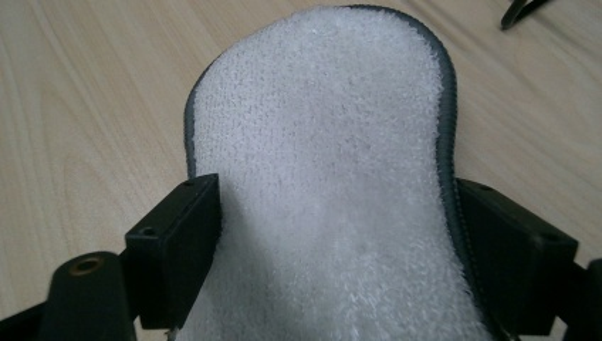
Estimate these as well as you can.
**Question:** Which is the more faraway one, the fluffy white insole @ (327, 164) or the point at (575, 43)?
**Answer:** That would be the point at (575, 43).

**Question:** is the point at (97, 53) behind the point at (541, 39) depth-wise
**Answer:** Yes

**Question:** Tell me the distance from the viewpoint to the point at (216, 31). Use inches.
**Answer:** Estimated at 5.7 inches.

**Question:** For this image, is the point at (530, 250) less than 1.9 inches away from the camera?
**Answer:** No

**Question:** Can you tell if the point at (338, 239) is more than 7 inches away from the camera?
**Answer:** No

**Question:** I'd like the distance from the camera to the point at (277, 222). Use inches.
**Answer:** It's about 3.5 inches away.

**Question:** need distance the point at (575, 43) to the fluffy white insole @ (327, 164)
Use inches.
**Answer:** ~4.7 inches

